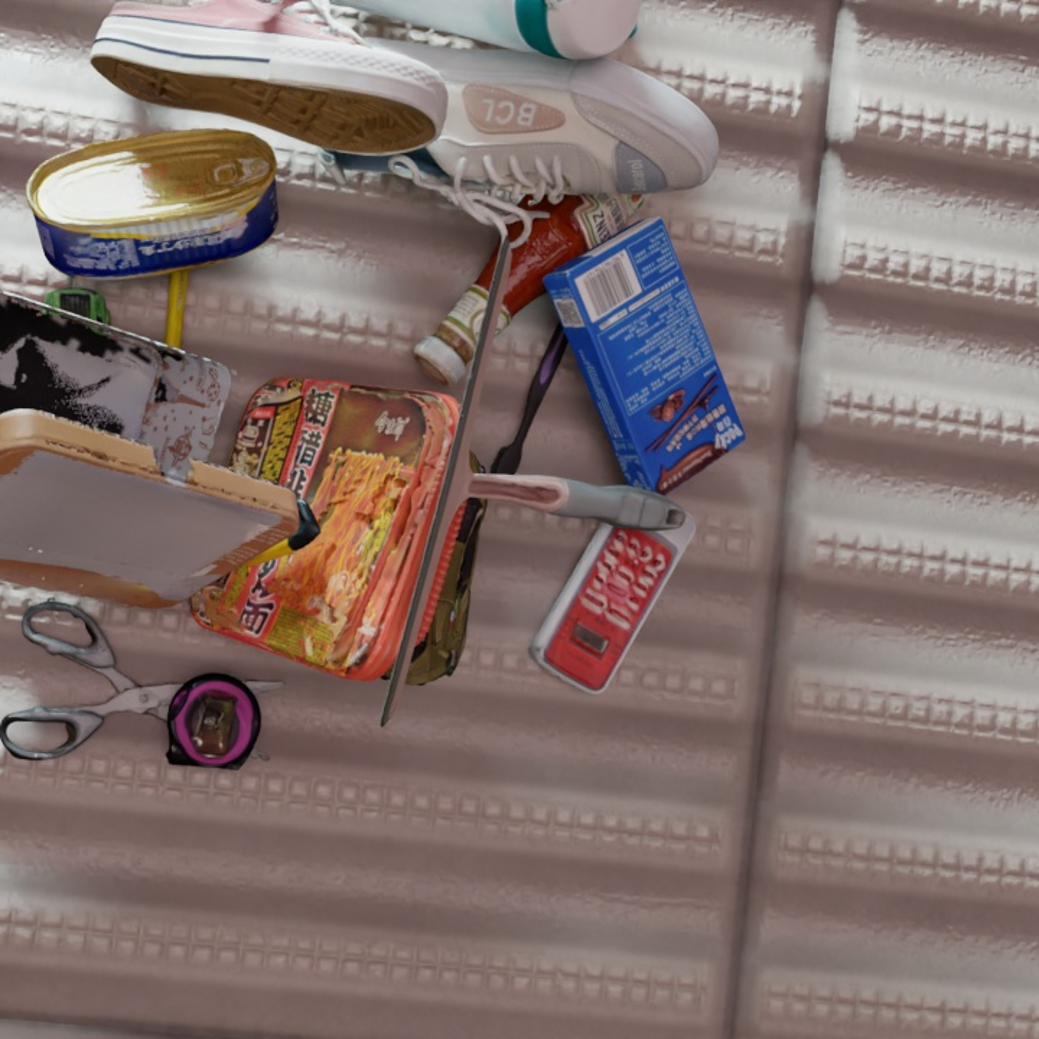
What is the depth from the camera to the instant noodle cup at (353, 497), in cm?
77.1
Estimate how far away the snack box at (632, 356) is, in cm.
82.6
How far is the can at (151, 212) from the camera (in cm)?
79.6
